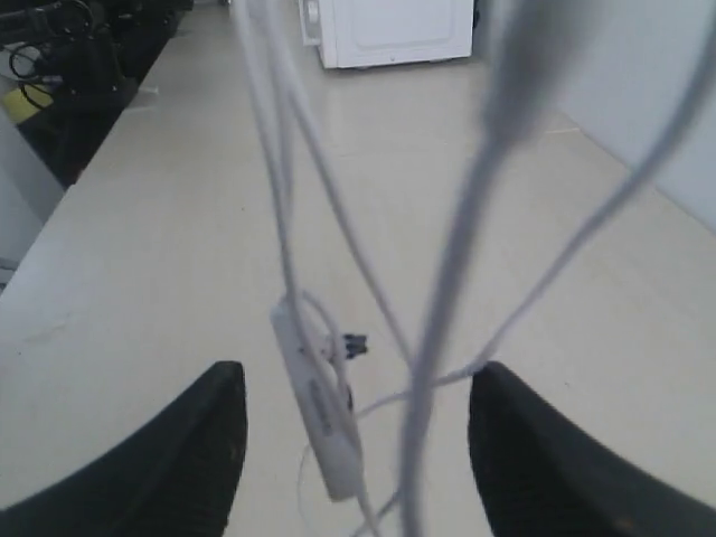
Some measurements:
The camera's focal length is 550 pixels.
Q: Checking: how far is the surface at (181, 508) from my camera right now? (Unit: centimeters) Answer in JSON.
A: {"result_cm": 8.0}
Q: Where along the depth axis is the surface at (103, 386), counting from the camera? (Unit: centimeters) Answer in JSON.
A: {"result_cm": 42.5}
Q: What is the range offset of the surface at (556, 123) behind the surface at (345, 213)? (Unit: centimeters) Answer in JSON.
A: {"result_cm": 19.2}
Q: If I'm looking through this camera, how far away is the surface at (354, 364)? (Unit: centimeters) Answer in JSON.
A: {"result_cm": 43.1}
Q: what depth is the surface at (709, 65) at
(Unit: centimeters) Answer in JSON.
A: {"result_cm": 53.6}
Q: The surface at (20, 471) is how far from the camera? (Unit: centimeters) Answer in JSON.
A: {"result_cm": 36.5}
